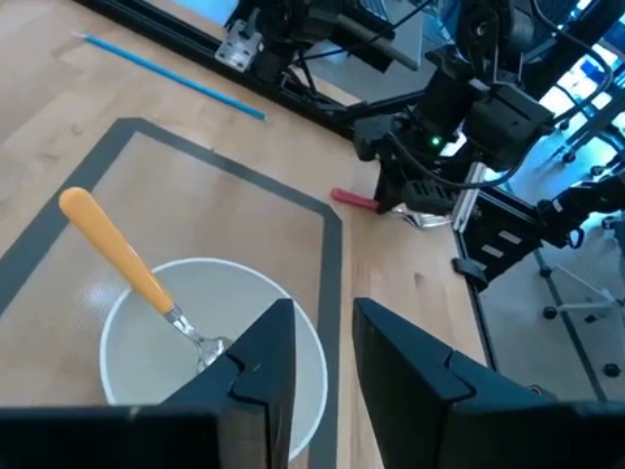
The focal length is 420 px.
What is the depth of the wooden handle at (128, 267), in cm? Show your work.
True size ≈ 9.6 cm
Edge pixels: (66, 190), (165, 313)
Size in pixels = √((165 − 66)² + (313 − 190)²) = 158 px
Depth = focal length × true size / size in pixels = 420 × 9.6 / 158 = 25.5 cm
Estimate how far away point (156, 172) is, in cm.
45.4
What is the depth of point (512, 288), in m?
2.347
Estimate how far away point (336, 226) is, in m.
0.532
